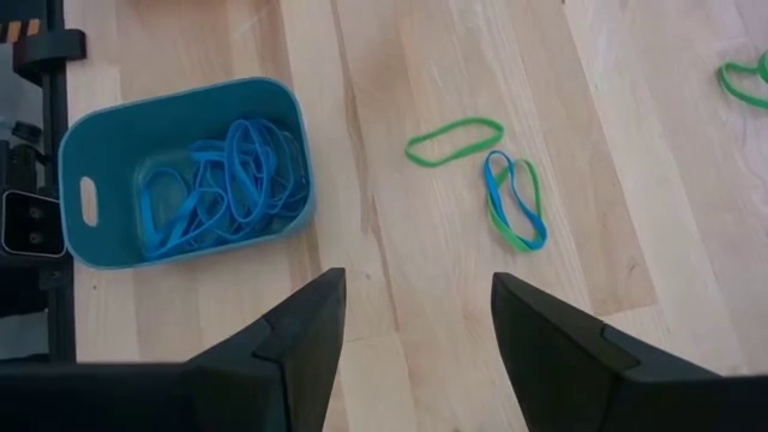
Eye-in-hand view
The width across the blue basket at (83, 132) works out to 10.7 cm.
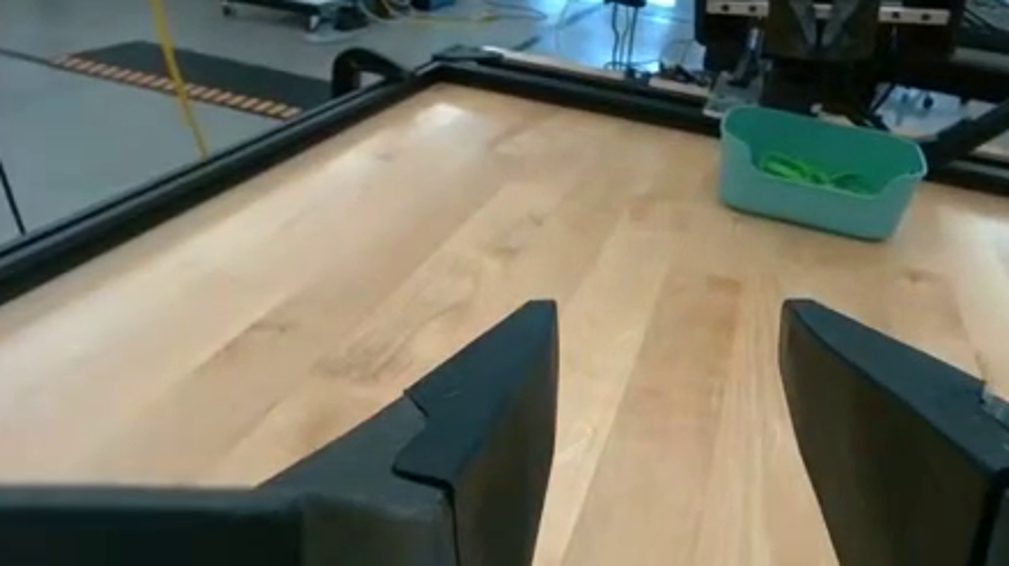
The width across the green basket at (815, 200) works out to 13.9 cm.
